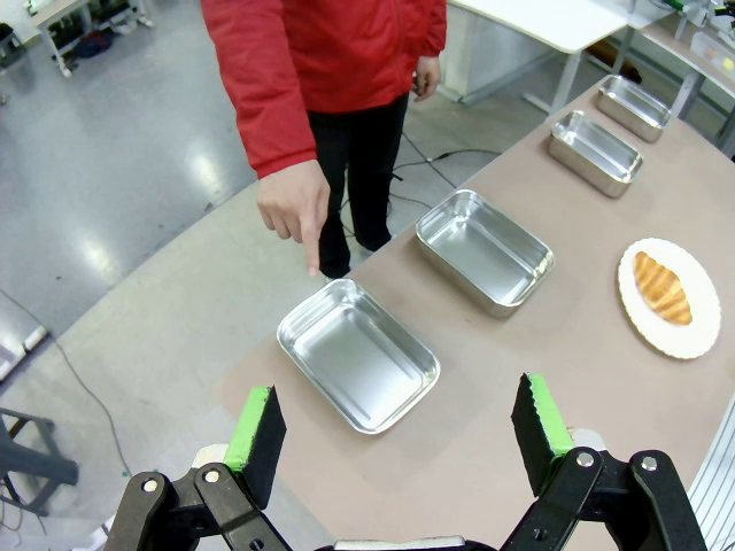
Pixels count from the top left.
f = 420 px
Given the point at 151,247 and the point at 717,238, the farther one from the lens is the point at 151,247.
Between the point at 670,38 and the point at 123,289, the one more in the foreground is the point at 670,38.
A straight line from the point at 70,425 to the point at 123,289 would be 25.3 in long.
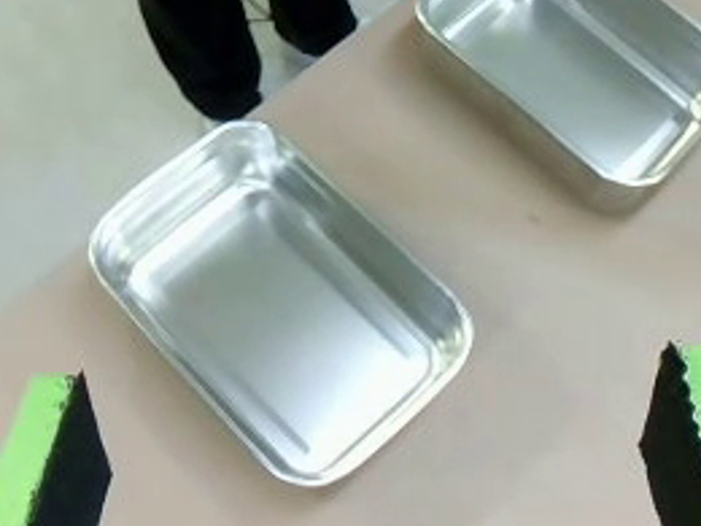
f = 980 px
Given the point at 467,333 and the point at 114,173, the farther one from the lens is the point at 114,173.
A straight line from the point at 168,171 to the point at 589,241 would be 9.7 in long.
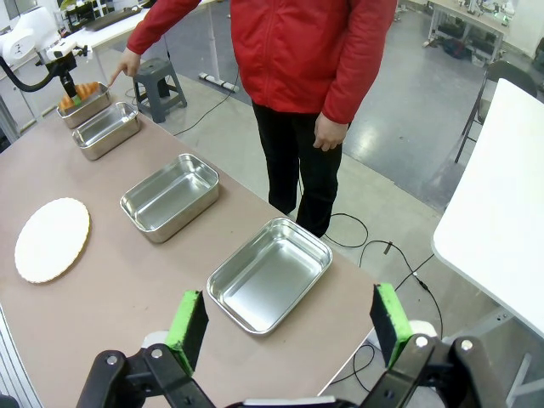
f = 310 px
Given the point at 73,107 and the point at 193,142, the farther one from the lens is the point at 193,142.
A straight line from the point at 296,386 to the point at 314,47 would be 27.2 in long.
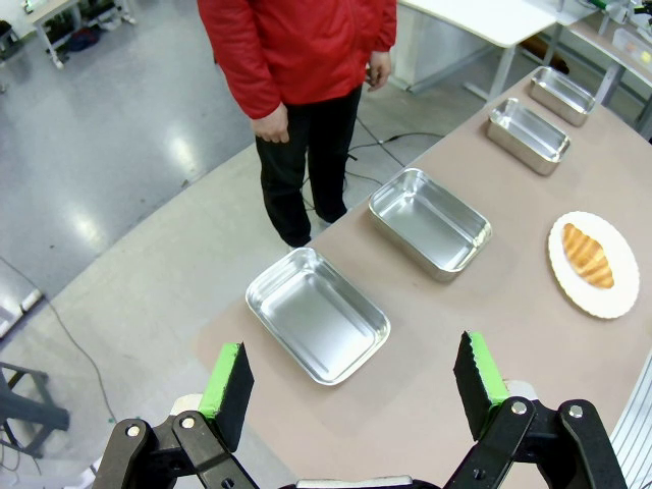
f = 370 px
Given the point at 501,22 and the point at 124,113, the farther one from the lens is the point at 124,113.
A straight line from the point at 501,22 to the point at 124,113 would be 91.9 in long.
